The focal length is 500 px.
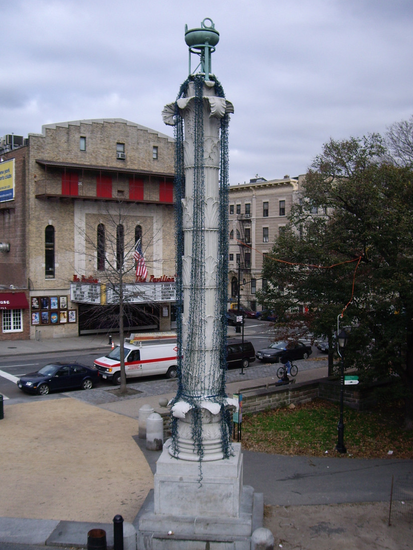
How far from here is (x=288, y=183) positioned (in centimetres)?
5327

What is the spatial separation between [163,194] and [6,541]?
3354cm

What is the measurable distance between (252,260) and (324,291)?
4051 cm

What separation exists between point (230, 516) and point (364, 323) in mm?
9095

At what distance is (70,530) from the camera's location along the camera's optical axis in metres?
8.85

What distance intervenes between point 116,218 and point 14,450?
25.4 m

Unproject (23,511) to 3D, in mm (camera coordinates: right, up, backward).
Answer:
(-3561, -4594, -9679)

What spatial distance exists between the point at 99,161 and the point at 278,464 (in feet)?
99.0

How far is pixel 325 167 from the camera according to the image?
17.5 m

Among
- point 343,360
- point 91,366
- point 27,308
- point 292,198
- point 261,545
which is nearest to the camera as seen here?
point 261,545

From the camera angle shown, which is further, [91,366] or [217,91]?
[91,366]

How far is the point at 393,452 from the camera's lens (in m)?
14.3

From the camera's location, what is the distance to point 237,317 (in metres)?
30.0

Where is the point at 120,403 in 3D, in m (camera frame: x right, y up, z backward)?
(-3.33, -4.98, -19.23)

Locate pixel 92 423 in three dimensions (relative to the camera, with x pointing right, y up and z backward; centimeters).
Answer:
(-374, -485, -1627)

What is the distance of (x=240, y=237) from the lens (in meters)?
57.8

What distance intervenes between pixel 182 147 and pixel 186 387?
4356mm

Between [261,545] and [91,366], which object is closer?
[261,545]

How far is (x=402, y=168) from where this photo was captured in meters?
16.2

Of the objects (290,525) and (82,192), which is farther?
(82,192)

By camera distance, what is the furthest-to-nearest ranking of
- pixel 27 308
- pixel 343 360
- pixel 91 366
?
pixel 27 308 > pixel 91 366 > pixel 343 360

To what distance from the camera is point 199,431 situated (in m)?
8.58

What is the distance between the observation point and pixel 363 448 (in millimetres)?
14612
